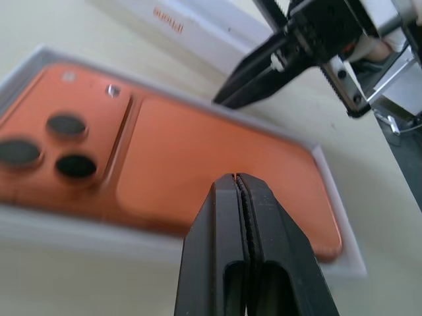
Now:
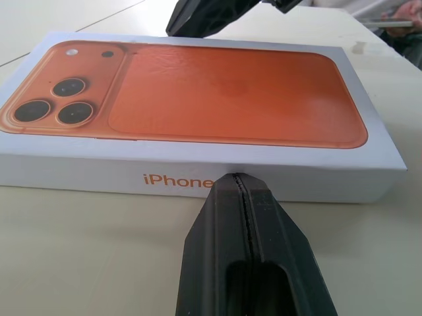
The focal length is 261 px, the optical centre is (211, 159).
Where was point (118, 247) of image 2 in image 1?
[121, 238]
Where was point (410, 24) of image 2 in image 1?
[370, 53]
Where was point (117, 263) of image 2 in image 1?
[119, 254]
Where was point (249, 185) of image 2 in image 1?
on the gripper
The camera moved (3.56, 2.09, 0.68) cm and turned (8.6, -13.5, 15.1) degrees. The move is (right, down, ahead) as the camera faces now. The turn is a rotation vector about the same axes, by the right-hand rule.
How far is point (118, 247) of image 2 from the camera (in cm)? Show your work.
Same point in image 1: (121, 238)
Lens distortion: small
Without the rotation = (121, 238) rotated by (-8.6, 13.5, -15.1) degrees = (211, 292)
Parallax in x = 211 - 118 = 93 px
Pixels from centre = 211 - 211 = 0 px
Depth = (focal length * move right - pixels from centre * move ahead) / parallax = (261 * 3.56 - 0 * 0.68) / 93 = (929.16 - 0) / 93 = 929.16 / 93 = 10.0 cm
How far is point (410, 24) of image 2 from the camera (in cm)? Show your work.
Same point in image 1: (370, 53)
Lens distortion: small
Without the rotation = (370, 53) rotated by (-8.6, 13.5, -15.1) degrees = (420, 32)
Parallax in x = 420 - 410 = 10 px
Pixels from centre = 420 - 211 = 209 px
Depth = (focal length * move right - pixels from centre * move ahead) / parallax = (261 * 3.56 - 209 * 0.68) / 10 = (929.16 - 142.12) / 10 = 787.04 / 10 = 78.7 cm
